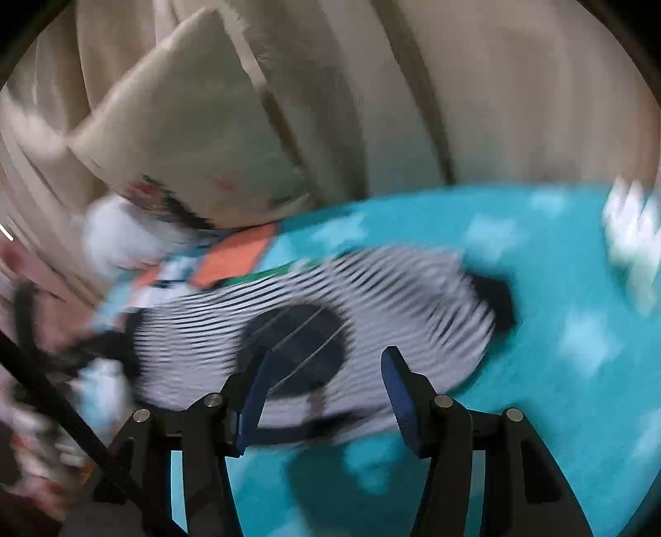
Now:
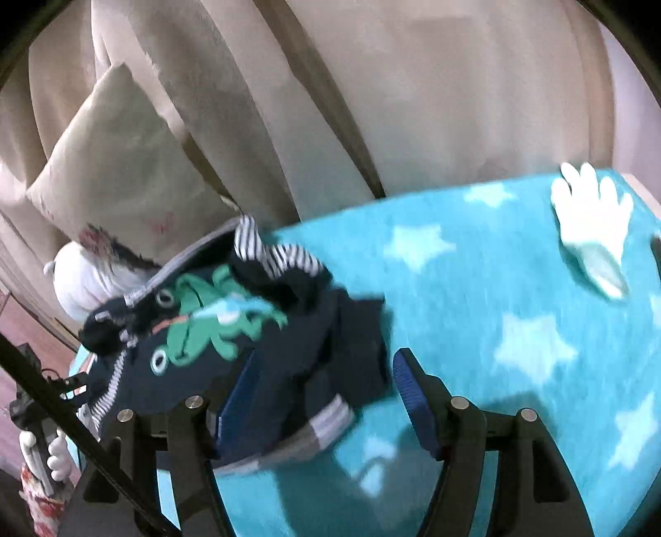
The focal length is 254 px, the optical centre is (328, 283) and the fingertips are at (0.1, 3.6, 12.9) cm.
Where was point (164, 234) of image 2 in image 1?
[227, 193]
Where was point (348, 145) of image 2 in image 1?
[430, 130]
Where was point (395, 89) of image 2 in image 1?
[480, 86]
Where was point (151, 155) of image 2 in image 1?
[228, 110]
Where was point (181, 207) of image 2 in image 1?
[251, 168]
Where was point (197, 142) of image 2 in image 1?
[278, 103]
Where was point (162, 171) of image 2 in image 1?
[237, 128]
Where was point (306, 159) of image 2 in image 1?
[390, 139]
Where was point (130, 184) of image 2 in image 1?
[199, 137]
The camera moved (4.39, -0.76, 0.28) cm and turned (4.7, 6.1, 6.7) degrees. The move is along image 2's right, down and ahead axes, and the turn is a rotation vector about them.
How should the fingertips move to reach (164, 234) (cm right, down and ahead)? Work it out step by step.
Match in image 1: (227, 193)
Lens distortion: too large to triangulate
Depth by eye ≈ 26.2 cm
Right of the camera ≈ -20.4 cm
Down from the camera ≈ -6.1 cm
Offset = (right, down, depth) − fingertips = (-20.4, -6.1, 26.2) − (0.1, 3.6, 12.9) = (-20.5, -9.7, 13.3) cm
Would the fingertips close on that exact spot? no
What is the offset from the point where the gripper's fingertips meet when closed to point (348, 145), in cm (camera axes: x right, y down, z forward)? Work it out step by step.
Match in image 1: (430, 130)
Lens distortion: too large to triangulate
Depth by eye ≈ 23.4 cm
Right of the camera ≈ 2.0 cm
Down from the camera ≈ -14.4 cm
Offset = (right, down, depth) − fingertips = (2.0, -14.4, 23.4) − (0.1, 3.6, 12.9) = (1.9, -18.0, 10.5) cm
Would the fingertips close on that exact spot? no
